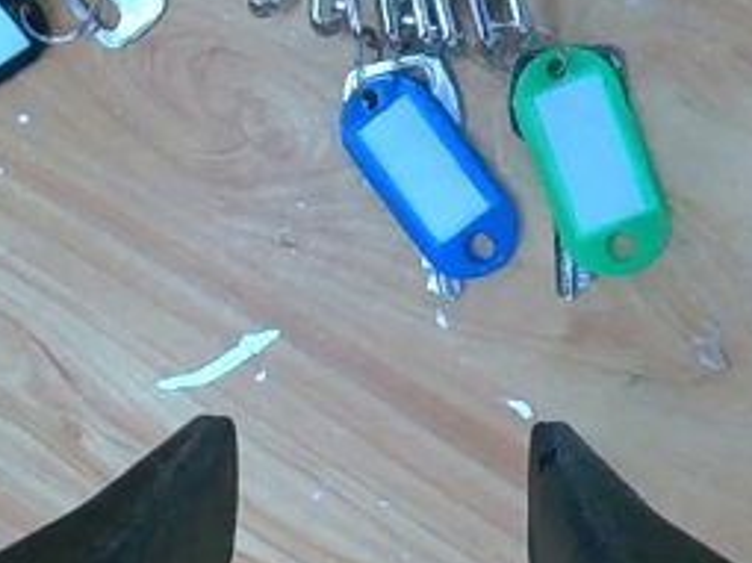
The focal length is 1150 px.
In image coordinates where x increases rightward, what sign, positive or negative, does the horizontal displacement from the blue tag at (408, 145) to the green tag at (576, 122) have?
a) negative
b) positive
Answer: b
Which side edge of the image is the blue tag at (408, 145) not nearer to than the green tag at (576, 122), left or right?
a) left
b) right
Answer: b
